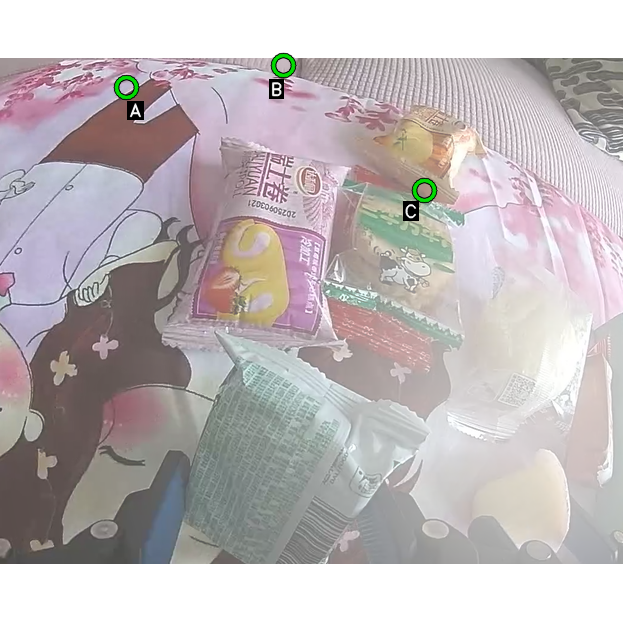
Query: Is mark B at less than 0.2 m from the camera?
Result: no
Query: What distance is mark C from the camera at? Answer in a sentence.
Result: From the lens, mark C is about 0.206 m away.
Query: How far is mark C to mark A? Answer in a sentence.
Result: Mark C and mark A sit about 0.226 m from each other.
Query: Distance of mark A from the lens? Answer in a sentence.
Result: Along the camera's viewing axis, mark A is 0.218 m out.
